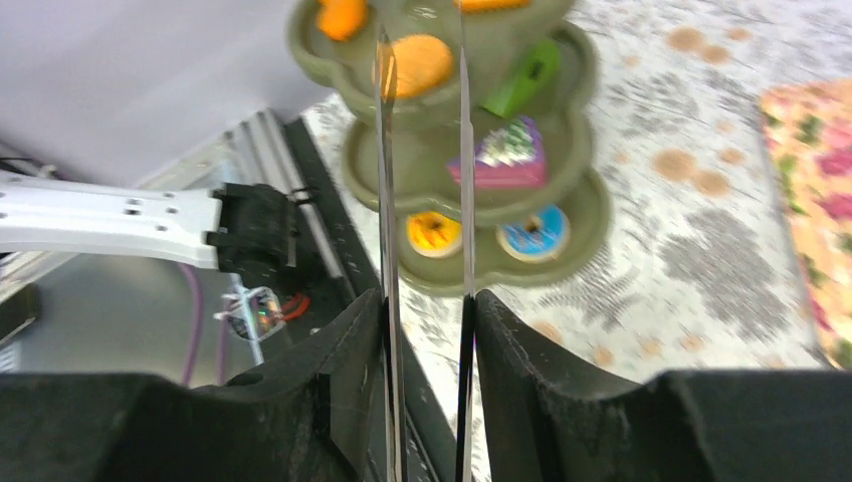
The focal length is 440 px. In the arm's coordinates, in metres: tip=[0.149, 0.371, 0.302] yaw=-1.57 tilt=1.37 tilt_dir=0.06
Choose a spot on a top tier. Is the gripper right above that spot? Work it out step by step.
Top tier: pixel (501, 30)
Spot straight below the gripper: (521, 407)
Error right in the image: about 0.034 m (as if seen from straight overhead; perspective puts the point's pixel left of the landing spot)
Error up in the image: about 0.172 m
Image right, in the arm's axes = (cos(yaw), sin(yaw)) = (cos(-1.57), sin(-1.57)) = (0.001, -1.000)
Image up, in the arm's axes = (-sin(yaw), cos(yaw)) = (1.000, 0.001)
Move = error right * image right + error up * image up = 0.034 * (0.001, -1.000) + 0.172 * (1.000, 0.001) = (0.172, -0.034) m
Goal = tip + move = (0.149, 0.371) + (0.172, -0.034) = (0.321, 0.337) m
Distance to move = sqrt(0.172^2 + (-0.034)^2) = 0.175 m
Lined up (within 0.02 m)? 0.175 >= 0.02, so no
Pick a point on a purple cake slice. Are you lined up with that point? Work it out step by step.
Purple cake slice: pixel (509, 166)
Spot straight below the gripper: (521, 407)
Error right in the image: about 0.024 m (as if seen from straight overhead; perspective puts the point's pixel left of the landing spot)
Error up in the image: about 0.145 m
Image right, in the arm's axes = (cos(yaw), sin(yaw)) = (cos(-1.57), sin(-1.57)) = (0.001, -1.000)
Image up, in the arm's axes = (-sin(yaw), cos(yaw)) = (1.000, 0.001)
Move = error right * image right + error up * image up = 0.024 * (0.001, -1.000) + 0.145 * (1.000, 0.001) = (0.145, -0.024) m
Goal = tip + move = (0.149, 0.371) + (0.145, -0.024) = (0.294, 0.347) m
Distance to move = sqrt(0.145^2 + (-0.024)^2) = 0.147 m
Lined up (within 0.02 m)? 0.147 >= 0.02, so no
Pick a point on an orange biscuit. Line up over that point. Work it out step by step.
Orange biscuit: pixel (421, 64)
Spot straight below the gripper: (521, 407)
Error right in the image: about -0.014 m
Error up in the image: about 0.160 m
Image right, in the arm's axes = (cos(yaw), sin(yaw)) = (cos(-1.57), sin(-1.57)) = (0.001, -1.000)
Image up, in the arm's axes = (-sin(yaw), cos(yaw)) = (1.000, 0.001)
Move = error right * image right + error up * image up = -0.014 * (0.001, -1.000) + 0.160 * (1.000, 0.001) = (0.160, 0.014) m
Goal = tip + move = (0.149, 0.371) + (0.160, 0.014) = (0.309, 0.385) m
Distance to move = sqrt(0.160^2 + 0.014^2) = 0.161 m
Lined up already (within 0.02 m)? 0.161 >= 0.02, so no
